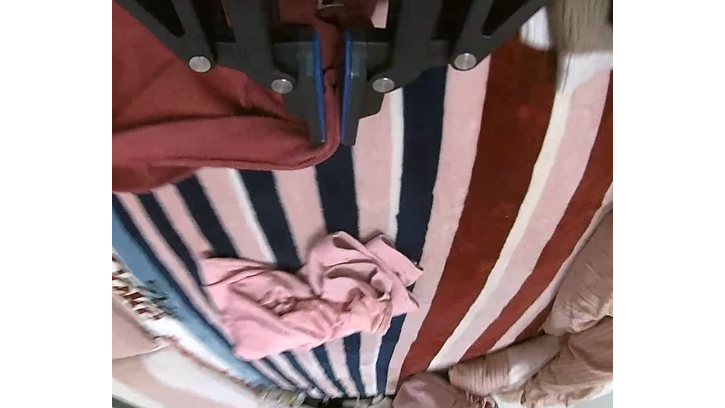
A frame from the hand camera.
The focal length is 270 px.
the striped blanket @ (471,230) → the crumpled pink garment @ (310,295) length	19.2 cm
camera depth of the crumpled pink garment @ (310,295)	28.9 cm
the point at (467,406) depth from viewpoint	50.0 cm
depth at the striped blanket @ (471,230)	26.9 cm
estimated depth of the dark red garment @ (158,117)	11.9 cm
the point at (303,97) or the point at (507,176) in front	The point at (303,97)
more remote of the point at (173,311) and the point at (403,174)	The point at (173,311)
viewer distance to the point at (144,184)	13.5 cm
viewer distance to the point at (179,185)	21.1 cm
